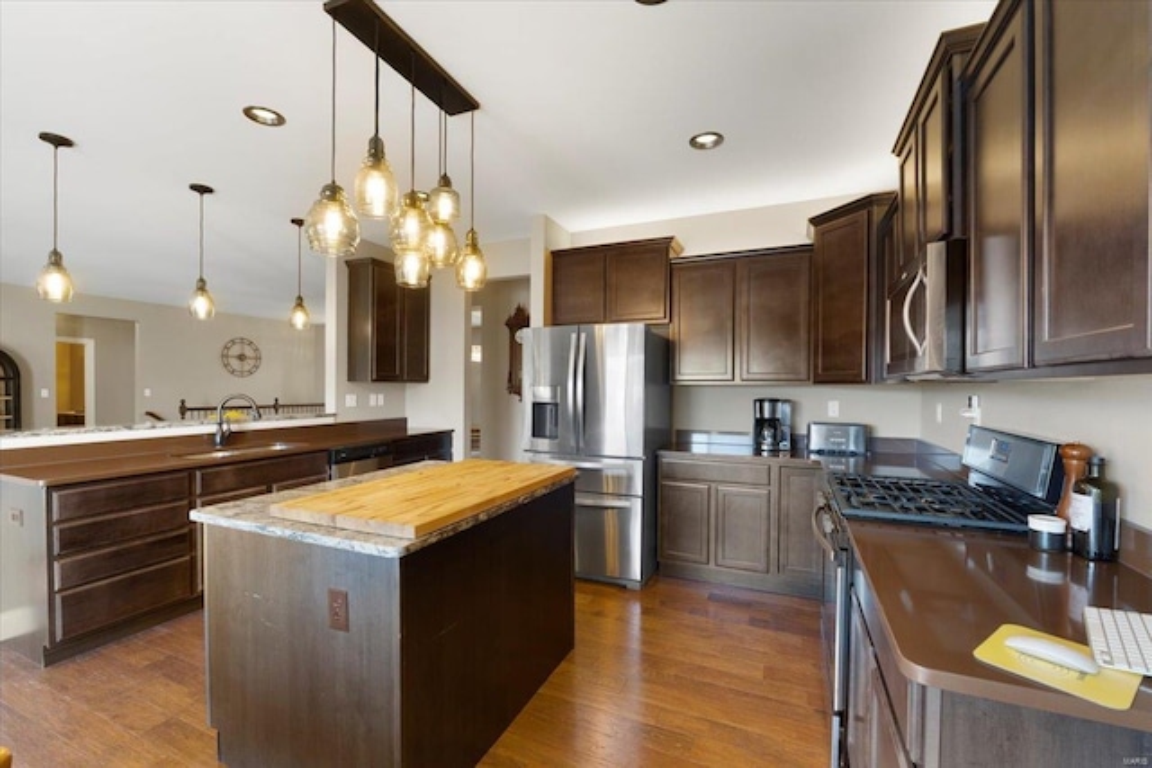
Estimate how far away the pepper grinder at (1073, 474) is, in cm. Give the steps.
Edges: (1083, 443), (1056, 514)
True span ≈ 21.5 cm
Span in the image = √((1083 − 1056)² + (514 − 443)²) = 76 px
Focal length ≈ 490 px
Depth = focal length × true span / span in the image = 490 × 21.5 / 76 = 138.6 cm
